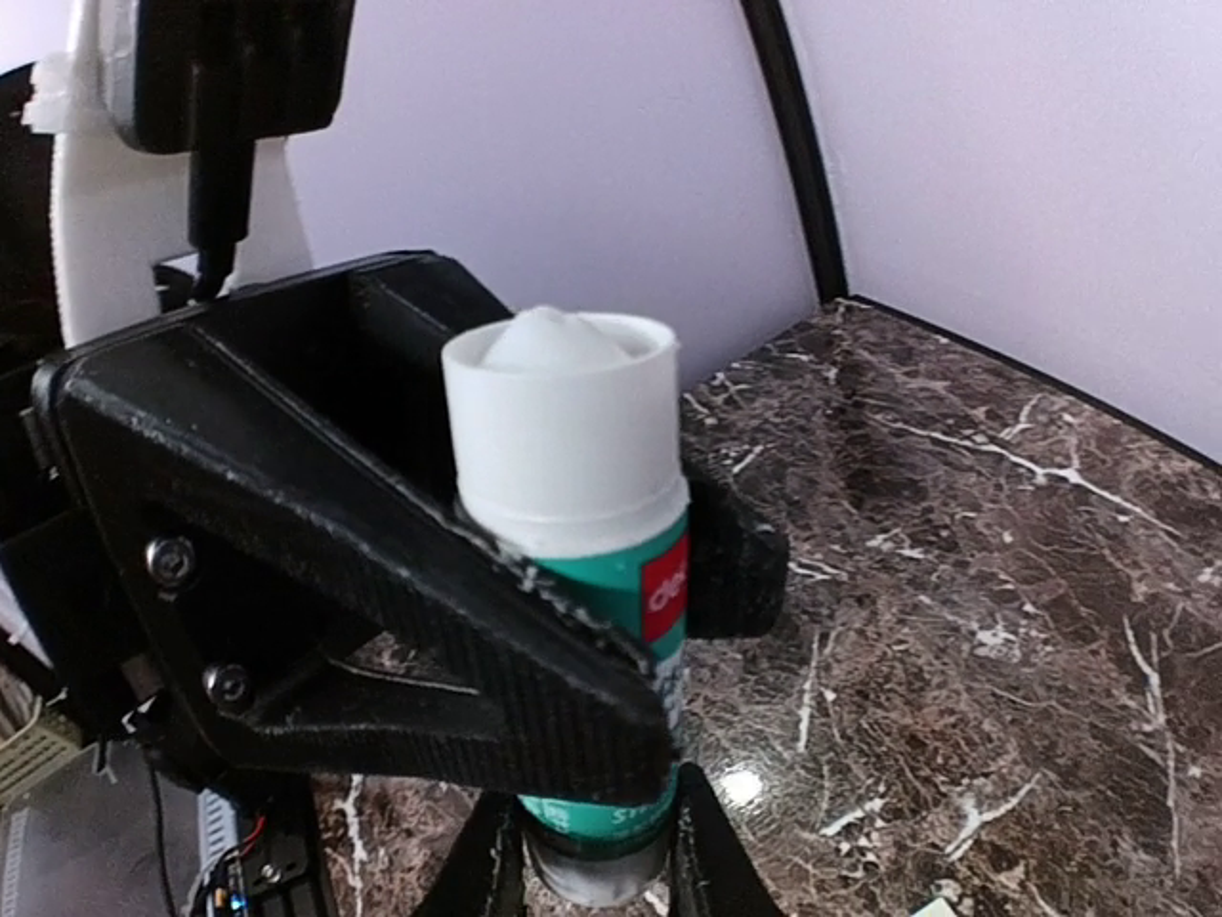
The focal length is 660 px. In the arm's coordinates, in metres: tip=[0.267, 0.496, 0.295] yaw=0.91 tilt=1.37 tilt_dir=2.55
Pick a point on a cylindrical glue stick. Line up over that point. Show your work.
Cylindrical glue stick: pixel (562, 400)
Going straight down, the gripper lands at: (595, 792)
Offset right in the image ≈ 0.019 m, after correcting for the viewing angle (in raw pixels, the point is left of the landing spot)
Offset up in the image ≈ 0.003 m
Image right, in the arm's axes = (cos(yaw), sin(yaw)) = (cos(0.91), sin(0.91)) = (0.614, 0.790)
Image up, in the arm's axes = (-sin(yaw), cos(yaw)) = (-0.790, 0.614)
Move = offset right × image right + offset up × image up = 0.019 × (0.614, 0.790) + 0.003 × (-0.790, 0.614) = (0.009, 0.017) m
Goal = tip + move = (0.267, 0.496) + (0.009, 0.017) = (0.276, 0.513) m
Length of the move = √(0.009² + 0.017²) = 0.019 m
Lined up before moving (within 0.02 m)? 0.019 < 0.02, so yes
